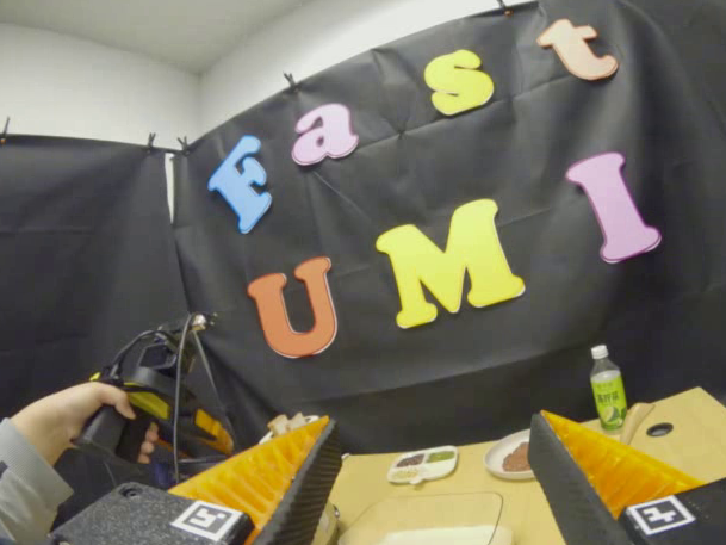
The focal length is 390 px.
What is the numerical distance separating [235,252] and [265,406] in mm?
569

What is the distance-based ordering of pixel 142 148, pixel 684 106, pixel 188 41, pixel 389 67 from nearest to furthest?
pixel 684 106
pixel 389 67
pixel 142 148
pixel 188 41

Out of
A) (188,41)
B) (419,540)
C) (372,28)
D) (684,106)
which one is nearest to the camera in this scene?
(419,540)

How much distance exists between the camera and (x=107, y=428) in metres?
0.304

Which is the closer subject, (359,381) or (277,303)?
(359,381)

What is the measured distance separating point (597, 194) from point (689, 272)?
324mm

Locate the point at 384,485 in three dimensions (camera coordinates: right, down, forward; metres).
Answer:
(0.029, 0.505, 0.695)

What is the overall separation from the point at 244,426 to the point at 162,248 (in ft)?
2.423

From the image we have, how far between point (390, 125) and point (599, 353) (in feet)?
2.877

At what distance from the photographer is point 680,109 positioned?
0.670 m

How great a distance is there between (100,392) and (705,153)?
1289mm

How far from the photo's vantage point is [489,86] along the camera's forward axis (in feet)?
3.061

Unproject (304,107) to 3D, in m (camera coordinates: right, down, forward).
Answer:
(-0.212, -0.620, 1.183)

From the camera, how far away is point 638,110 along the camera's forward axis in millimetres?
725

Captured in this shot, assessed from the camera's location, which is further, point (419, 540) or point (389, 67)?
point (389, 67)

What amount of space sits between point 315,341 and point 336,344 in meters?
0.068

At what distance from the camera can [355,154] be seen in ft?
3.592

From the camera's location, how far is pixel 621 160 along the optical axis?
75.1 cm

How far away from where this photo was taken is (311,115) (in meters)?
1.164

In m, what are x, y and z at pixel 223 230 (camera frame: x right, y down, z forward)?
(-0.481, -0.158, 1.259)

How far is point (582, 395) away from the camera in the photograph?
781 mm

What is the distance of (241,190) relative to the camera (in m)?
1.240
